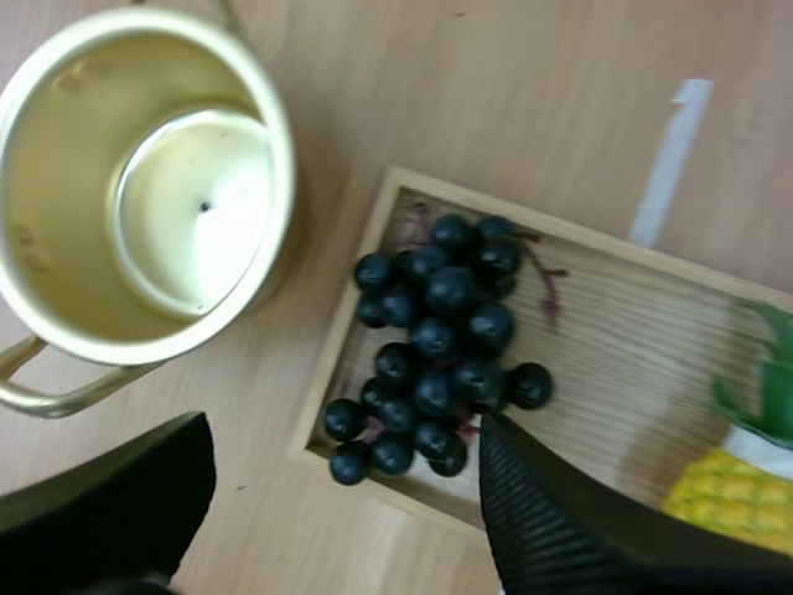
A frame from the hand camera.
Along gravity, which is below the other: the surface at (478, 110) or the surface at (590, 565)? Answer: the surface at (478, 110)
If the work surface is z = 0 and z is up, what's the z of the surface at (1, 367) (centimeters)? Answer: 8.8 centimetres
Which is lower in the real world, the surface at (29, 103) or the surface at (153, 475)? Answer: the surface at (29, 103)
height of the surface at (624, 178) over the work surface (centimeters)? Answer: 0.0 centimetres
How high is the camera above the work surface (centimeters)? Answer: 26.2 centimetres
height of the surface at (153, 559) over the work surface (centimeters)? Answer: 18.2 centimetres
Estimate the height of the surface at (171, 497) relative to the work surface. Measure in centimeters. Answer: 17.6 centimetres
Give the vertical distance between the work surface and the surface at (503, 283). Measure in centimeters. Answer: 4.5 centimetres
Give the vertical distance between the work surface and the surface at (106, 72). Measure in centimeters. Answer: 5.5 centimetres
